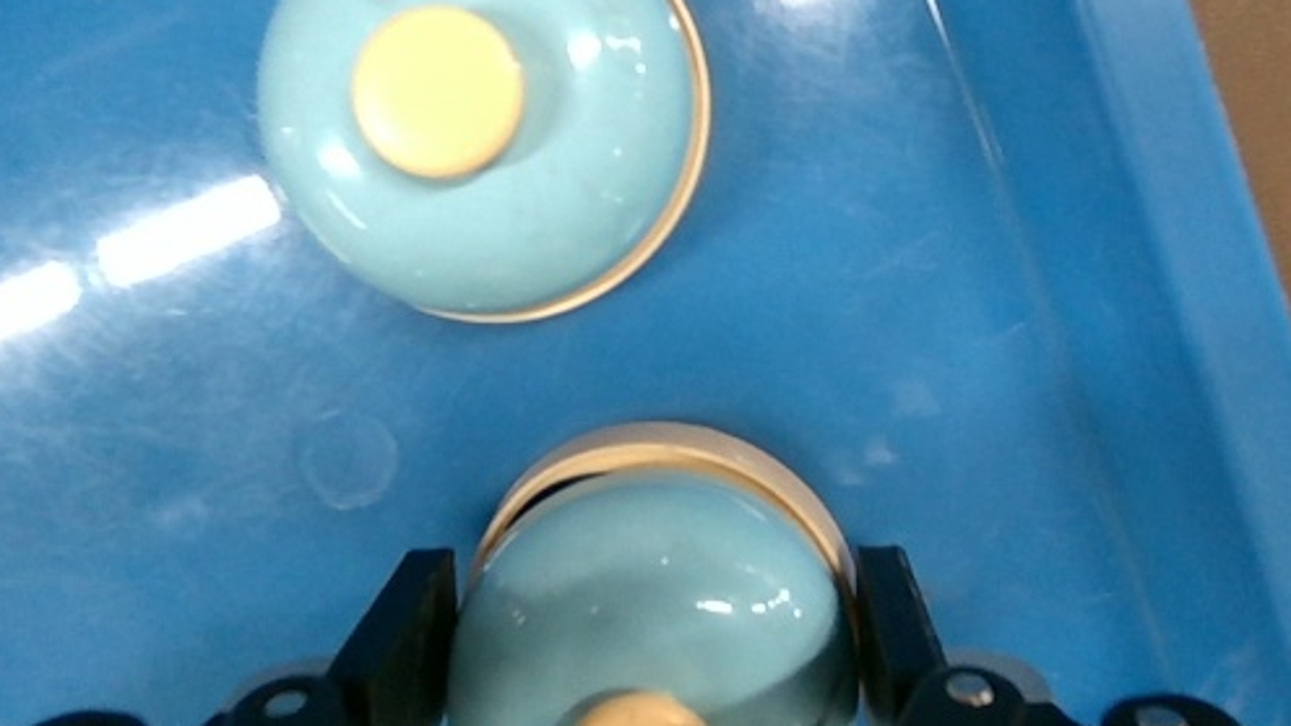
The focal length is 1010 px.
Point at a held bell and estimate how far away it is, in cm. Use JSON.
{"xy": [654, 703], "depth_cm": 12.1}
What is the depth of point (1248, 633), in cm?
14.3
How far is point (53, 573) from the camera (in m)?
0.164
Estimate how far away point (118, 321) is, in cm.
16.1
